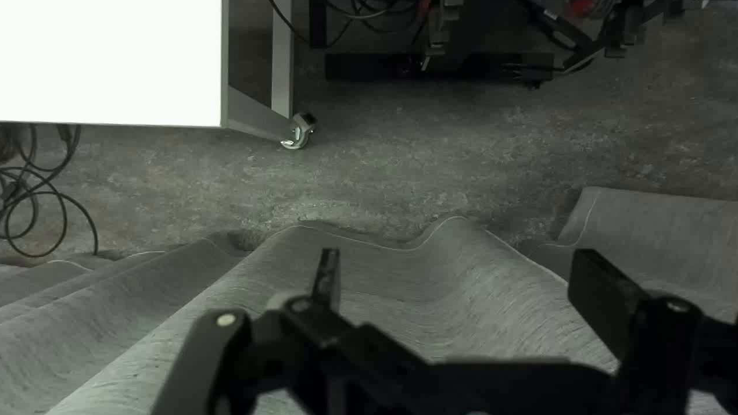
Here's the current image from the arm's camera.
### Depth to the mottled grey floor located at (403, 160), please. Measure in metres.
1.25

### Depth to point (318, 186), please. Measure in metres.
1.26

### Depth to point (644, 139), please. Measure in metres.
1.23

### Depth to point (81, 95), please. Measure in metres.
0.50

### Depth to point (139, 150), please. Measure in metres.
1.29

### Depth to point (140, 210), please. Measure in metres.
1.31

